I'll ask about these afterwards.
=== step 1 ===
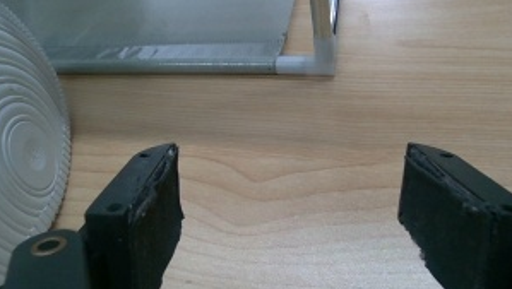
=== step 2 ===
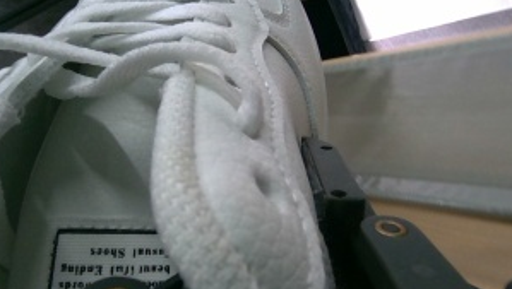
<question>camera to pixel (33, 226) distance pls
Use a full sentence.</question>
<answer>The picture puts pixel (33, 226) at a depth of 3.9 inches.</answer>
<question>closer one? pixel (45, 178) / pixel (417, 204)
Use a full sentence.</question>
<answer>Between pixel (45, 178) and pixel (417, 204), the one closer to the camera is pixel (45, 178).</answer>
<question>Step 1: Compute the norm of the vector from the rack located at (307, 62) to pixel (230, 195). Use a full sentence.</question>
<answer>The distance separating the rack located at (307, 62) and pixel (230, 195) is roughly 3.7 inches.</answer>
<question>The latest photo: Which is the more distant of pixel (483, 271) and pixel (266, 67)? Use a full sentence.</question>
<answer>Of pixel (483, 271) and pixel (266, 67), the camera is farther from pixel (483, 271).</answer>
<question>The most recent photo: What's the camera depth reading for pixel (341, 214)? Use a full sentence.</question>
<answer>The range from the camera to pixel (341, 214) is 3.1 inches.</answer>
